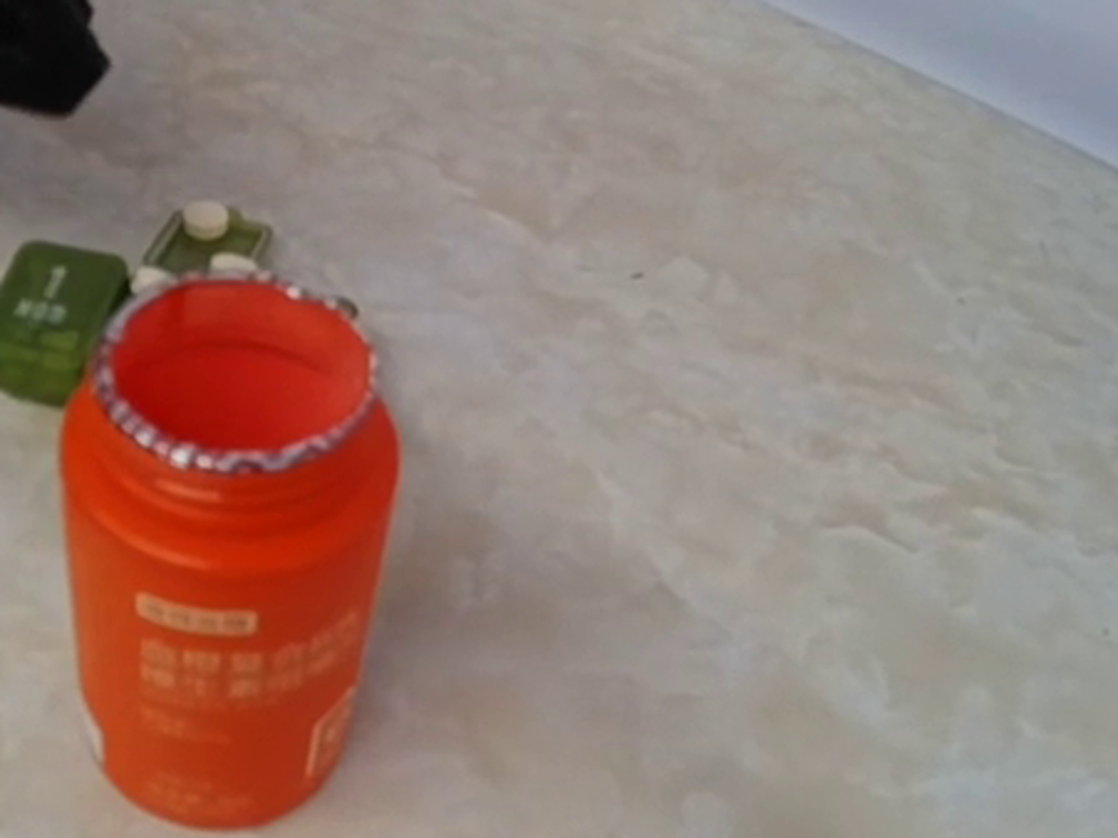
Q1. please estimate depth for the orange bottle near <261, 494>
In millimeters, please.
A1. About 172 mm.

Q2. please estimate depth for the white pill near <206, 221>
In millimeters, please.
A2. About 345 mm.

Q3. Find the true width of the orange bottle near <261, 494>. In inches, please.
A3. Maybe 1.9 in.

